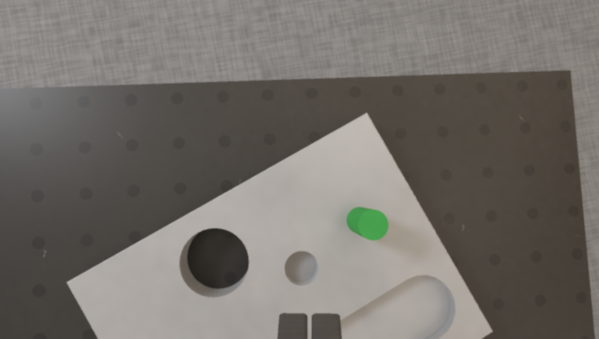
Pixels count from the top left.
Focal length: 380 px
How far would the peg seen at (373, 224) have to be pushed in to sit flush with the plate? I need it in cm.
2.3 cm.
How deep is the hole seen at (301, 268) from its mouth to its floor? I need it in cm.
0.6 cm.
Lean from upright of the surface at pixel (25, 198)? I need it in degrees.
90 degrees.
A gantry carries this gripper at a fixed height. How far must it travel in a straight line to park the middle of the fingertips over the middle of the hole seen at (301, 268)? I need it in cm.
0.6 cm.
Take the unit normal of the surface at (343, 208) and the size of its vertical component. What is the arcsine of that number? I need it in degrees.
90 degrees.
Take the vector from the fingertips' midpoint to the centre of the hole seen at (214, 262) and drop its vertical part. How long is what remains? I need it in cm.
3.6 cm.
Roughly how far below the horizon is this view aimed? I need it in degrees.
85 degrees.
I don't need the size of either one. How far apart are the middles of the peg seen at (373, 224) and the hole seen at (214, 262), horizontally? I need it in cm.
6.4 cm.
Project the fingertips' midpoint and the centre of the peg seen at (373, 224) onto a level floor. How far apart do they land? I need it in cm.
3.7 cm.
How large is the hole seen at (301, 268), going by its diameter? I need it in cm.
1.4 cm.
